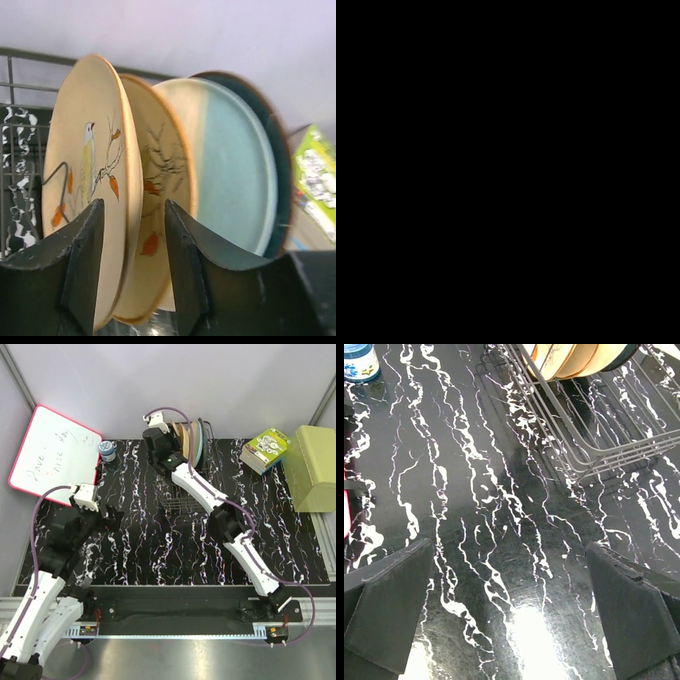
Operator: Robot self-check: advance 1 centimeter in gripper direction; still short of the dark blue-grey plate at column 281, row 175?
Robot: Yes.
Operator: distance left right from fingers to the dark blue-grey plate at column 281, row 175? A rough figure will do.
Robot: Right by 10 centimeters.
